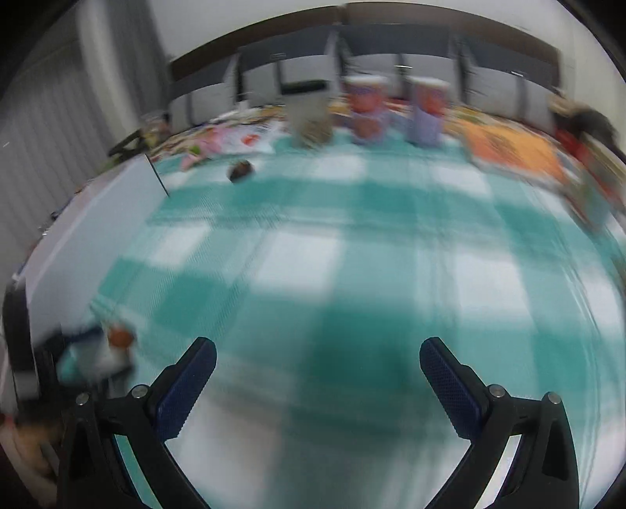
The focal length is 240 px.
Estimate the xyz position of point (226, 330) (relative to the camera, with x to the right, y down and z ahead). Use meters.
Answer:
(-0.073, 0.050, 0.183)

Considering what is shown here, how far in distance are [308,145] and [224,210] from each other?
19.8cm

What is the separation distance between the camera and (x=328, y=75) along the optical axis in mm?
882

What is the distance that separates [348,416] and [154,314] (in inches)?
8.16

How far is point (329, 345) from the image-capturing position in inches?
6.45

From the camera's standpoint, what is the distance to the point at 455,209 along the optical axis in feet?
0.755

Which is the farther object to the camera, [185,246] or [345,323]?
[185,246]

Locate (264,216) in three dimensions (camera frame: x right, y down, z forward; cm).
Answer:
(-6.0, -6.1, 27.0)

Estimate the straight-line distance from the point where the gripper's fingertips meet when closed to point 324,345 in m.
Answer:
0.040

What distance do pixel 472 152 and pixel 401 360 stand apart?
1.055 ft

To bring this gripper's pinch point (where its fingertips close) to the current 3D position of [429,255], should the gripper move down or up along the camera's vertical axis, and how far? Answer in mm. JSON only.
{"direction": "up", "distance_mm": 49}

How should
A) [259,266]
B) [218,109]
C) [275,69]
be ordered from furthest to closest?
1. [218,109]
2. [275,69]
3. [259,266]

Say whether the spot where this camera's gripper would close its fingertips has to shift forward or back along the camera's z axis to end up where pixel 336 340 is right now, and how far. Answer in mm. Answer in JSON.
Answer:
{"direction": "forward", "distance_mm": 36}

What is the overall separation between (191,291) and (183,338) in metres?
0.052

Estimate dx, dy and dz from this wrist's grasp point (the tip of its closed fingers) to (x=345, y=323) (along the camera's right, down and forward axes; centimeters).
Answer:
(2.0, 0.4, 4.3)

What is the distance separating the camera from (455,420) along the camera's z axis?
0.065 m

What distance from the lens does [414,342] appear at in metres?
0.154

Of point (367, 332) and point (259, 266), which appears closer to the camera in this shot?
point (367, 332)

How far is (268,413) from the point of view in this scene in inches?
5.43

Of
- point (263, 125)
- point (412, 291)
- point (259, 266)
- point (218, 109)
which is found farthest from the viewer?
point (218, 109)

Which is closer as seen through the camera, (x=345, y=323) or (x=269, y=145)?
(x=345, y=323)

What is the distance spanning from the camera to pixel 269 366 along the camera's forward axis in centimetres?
16.0

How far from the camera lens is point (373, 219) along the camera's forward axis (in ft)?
0.784

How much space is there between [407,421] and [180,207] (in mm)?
399

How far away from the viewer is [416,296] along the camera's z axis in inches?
6.92

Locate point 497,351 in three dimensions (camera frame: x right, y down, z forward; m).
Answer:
(0.133, 0.060, 0.133)
